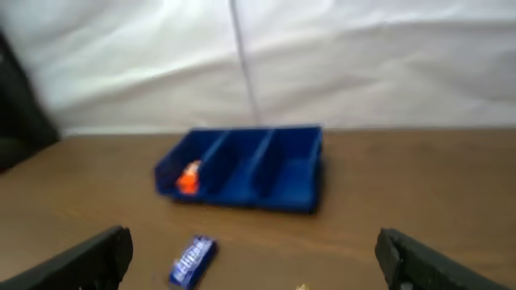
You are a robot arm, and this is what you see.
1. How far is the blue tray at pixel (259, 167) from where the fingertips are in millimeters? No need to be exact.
338
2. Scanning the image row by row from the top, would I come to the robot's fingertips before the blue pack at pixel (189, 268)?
yes
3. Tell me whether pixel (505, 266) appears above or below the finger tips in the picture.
below
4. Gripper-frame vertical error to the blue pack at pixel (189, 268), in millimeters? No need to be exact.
down: 238
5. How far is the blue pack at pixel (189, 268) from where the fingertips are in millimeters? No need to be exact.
302
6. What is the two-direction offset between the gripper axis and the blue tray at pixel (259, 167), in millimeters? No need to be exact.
left: 2, then down: 163
